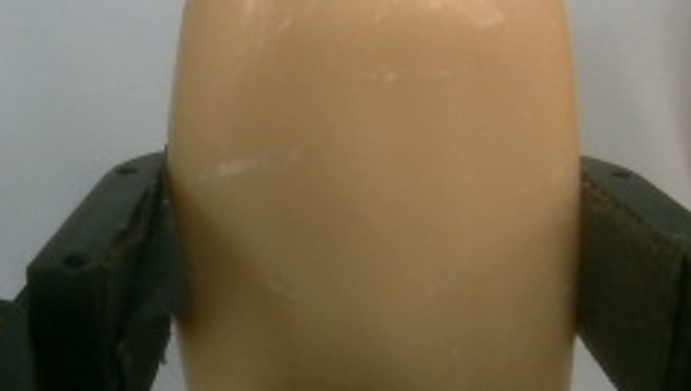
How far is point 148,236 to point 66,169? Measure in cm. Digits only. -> 8.4
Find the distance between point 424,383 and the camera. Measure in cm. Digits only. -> 8.0
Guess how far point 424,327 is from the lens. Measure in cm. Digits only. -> 7.8
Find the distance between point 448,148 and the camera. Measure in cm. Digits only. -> 7.3
